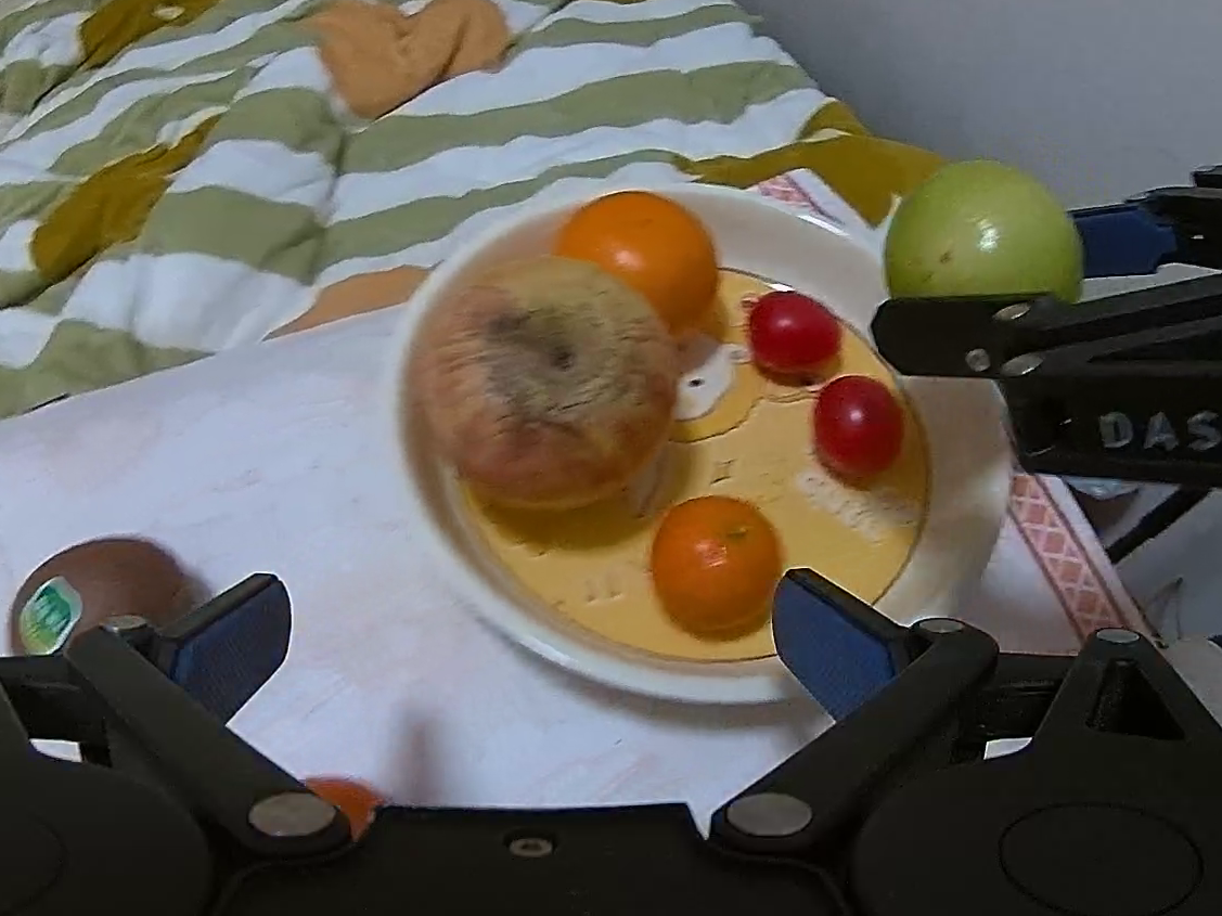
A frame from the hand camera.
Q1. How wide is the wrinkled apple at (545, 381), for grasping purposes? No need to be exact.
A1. 7 cm

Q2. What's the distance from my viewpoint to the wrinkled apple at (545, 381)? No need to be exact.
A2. 20 cm

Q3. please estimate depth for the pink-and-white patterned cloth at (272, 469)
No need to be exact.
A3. 26 cm

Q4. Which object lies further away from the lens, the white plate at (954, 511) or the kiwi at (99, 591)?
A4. The white plate

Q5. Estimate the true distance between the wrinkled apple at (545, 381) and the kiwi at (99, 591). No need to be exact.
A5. 13 cm

